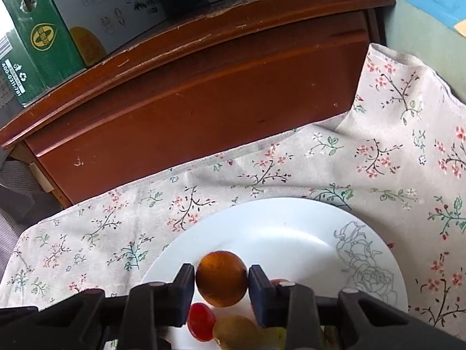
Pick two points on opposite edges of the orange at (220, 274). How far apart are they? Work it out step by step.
Actual size ~ 2.9 cm
Opposite edges: (219, 250), (223, 306)
Size in pixels = sqrt((223 - 219)**2 + (306 - 250)**2) = 56 px
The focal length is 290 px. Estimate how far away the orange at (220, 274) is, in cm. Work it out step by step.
Depth = focal length * actual size / size in pixels = 290 * 2.9 / 56 = 15.0 cm
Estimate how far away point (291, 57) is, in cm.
25.9
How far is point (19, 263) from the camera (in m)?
0.360
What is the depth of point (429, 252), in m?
0.176
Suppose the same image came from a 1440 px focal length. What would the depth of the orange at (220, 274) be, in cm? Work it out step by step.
Depth = focal length * actual size / size in pixels = 1440 * 2.9 / 56 = 74.6 cm
